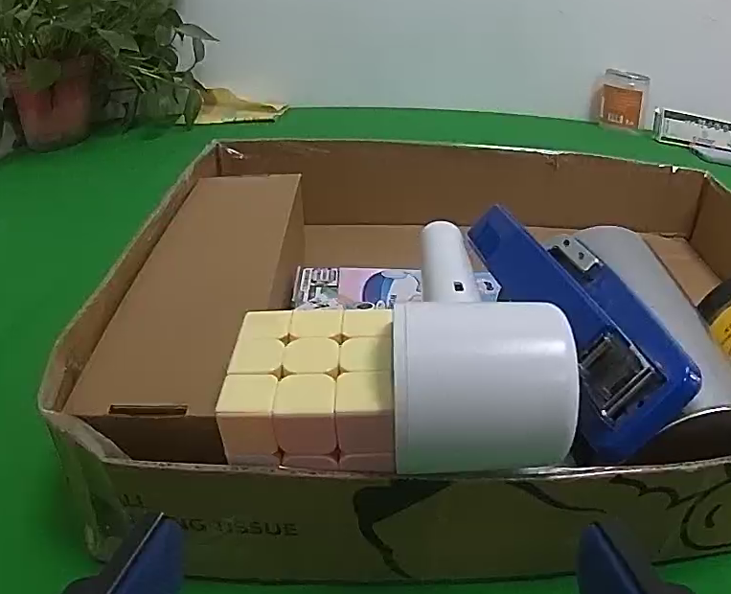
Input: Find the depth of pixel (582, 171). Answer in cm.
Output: Around 48.5 cm
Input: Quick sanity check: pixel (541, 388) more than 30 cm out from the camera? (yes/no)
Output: No
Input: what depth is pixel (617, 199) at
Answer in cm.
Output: Around 49.5 cm
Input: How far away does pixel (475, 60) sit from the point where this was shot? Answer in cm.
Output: Around 98.0 cm
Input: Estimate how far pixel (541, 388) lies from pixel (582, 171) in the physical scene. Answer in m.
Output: Around 0.365 m
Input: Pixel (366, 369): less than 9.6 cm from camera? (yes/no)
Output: No
